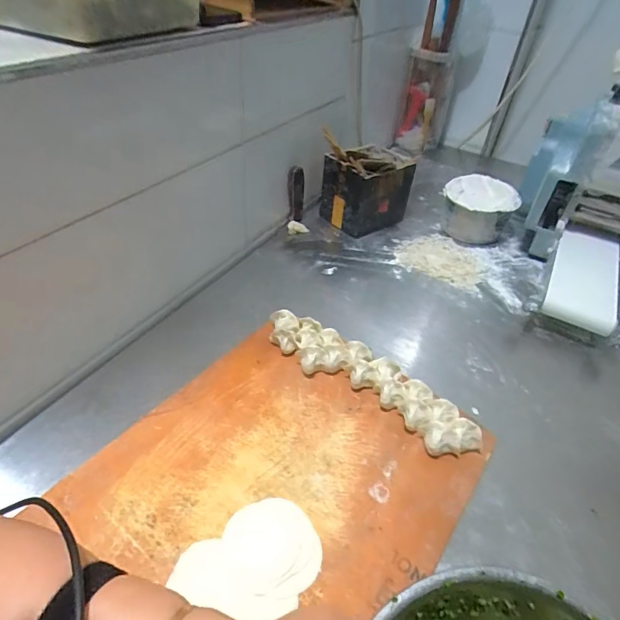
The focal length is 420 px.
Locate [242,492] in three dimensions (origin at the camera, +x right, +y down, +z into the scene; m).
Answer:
(-0.075, 0.201, 0.467)

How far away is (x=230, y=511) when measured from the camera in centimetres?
45.3

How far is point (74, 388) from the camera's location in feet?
1.842

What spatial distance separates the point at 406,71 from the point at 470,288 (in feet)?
2.219

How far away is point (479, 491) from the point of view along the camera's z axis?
492 mm

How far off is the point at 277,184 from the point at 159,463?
0.574 m

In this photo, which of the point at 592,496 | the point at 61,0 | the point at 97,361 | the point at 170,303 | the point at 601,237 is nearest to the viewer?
the point at 61,0

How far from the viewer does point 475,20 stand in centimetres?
110.8

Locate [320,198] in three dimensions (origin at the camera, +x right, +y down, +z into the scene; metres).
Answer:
(0.022, -0.248, 0.941)

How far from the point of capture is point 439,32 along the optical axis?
105.4cm

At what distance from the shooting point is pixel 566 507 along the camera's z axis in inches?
19.39

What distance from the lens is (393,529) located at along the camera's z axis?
448mm

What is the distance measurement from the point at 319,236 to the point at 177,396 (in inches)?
18.11

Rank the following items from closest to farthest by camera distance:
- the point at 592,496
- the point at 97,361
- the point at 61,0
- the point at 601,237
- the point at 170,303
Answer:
the point at 61,0 → the point at 592,496 → the point at 97,361 → the point at 170,303 → the point at 601,237

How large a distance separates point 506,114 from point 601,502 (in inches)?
44.90

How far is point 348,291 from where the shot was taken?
0.772m

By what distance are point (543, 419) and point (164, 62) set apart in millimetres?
676

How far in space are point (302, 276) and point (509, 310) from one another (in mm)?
374

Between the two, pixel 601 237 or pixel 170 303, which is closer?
pixel 170 303

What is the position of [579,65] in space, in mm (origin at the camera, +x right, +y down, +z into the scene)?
(773, -701, 1218)

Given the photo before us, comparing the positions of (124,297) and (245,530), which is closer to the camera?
(245,530)

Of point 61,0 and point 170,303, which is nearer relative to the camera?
point 61,0

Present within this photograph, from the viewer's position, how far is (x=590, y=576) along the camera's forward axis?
44.8cm
